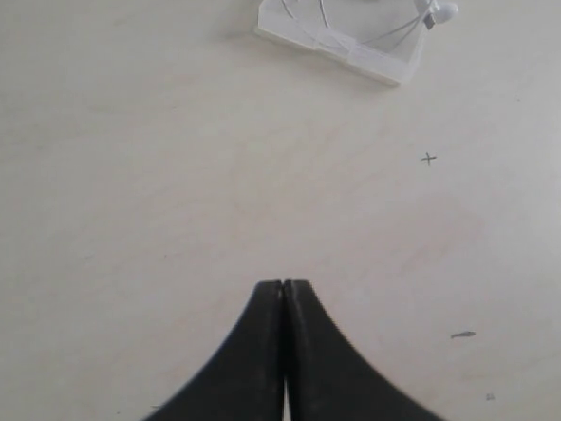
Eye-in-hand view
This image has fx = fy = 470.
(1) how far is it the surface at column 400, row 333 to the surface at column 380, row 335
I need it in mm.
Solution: 11 mm
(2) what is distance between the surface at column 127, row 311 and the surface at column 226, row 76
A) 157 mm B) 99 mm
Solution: A) 157 mm
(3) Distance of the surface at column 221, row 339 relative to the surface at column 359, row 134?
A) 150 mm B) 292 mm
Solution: A) 150 mm
